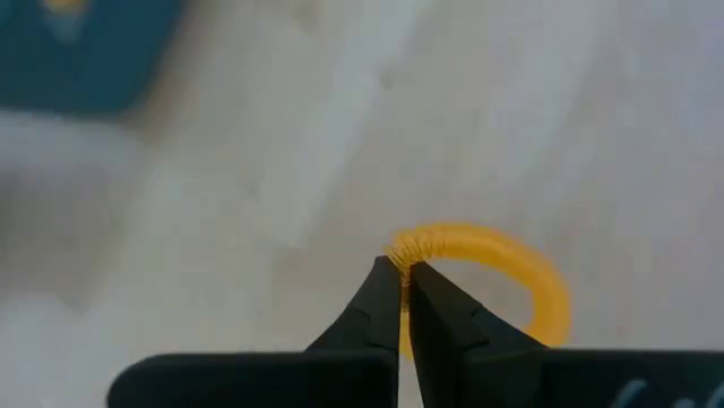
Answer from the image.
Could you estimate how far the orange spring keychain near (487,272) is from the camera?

6.2 inches

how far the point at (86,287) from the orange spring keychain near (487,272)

8.1 inches

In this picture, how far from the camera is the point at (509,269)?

6.1 inches

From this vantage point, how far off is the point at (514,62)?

6.2 inches

